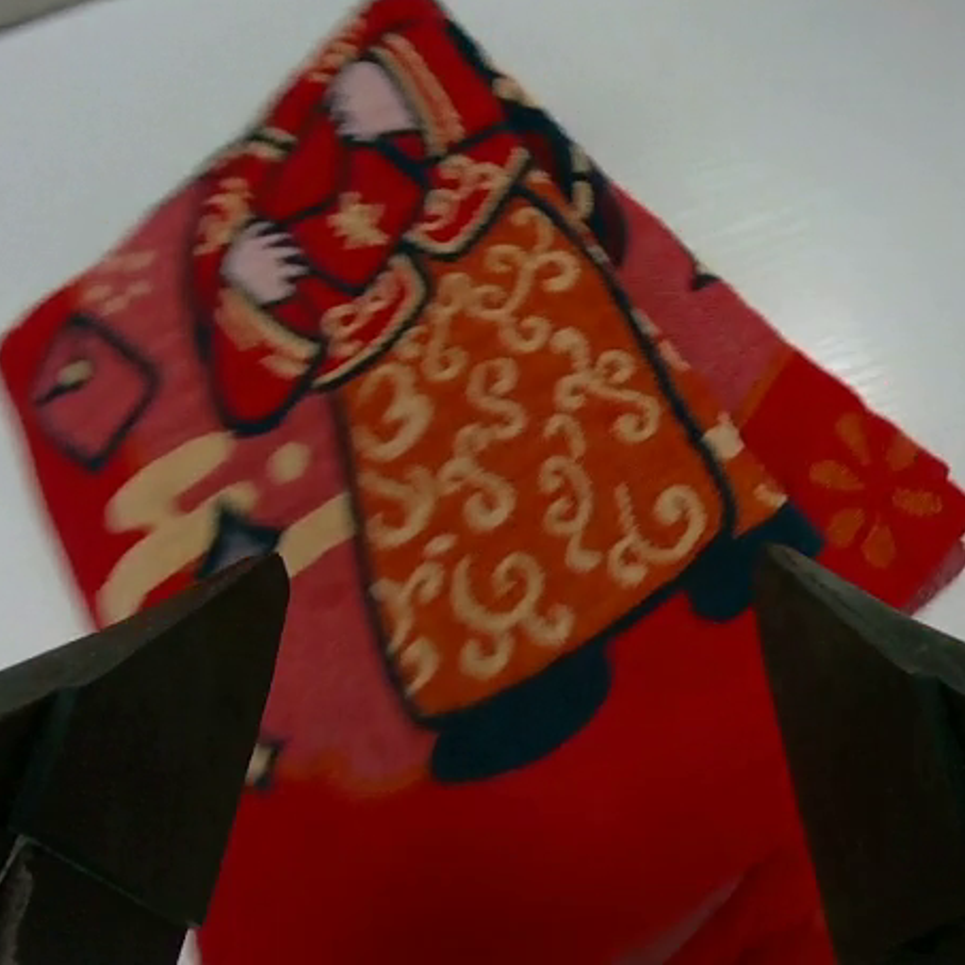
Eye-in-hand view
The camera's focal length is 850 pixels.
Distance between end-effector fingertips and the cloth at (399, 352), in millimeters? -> 119 mm
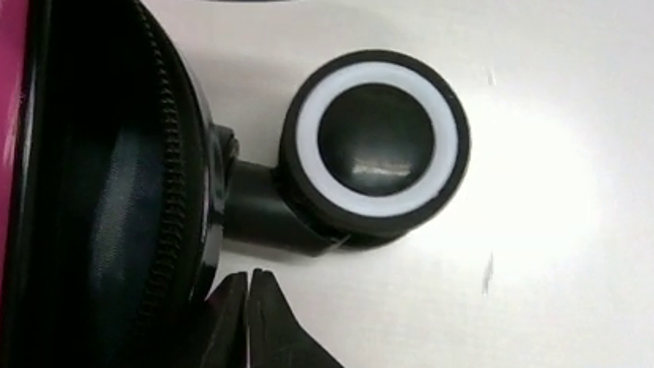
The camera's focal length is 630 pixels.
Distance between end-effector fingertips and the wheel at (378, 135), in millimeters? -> 53 mm
